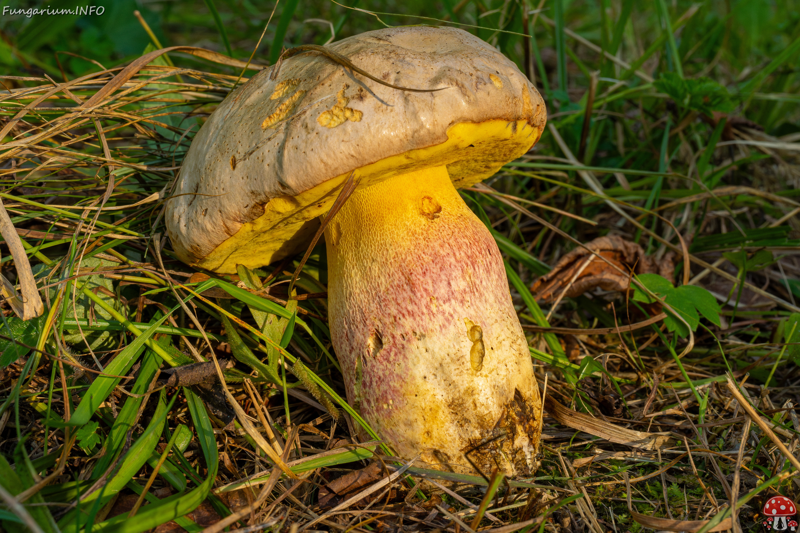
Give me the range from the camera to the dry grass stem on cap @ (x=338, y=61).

16 centimeters

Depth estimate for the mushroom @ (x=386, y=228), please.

18 centimeters

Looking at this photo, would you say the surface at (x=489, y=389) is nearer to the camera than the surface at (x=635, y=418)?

yes

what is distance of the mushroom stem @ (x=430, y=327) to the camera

17 centimeters

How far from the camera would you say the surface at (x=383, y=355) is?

17 centimeters

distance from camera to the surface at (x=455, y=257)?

18 centimeters

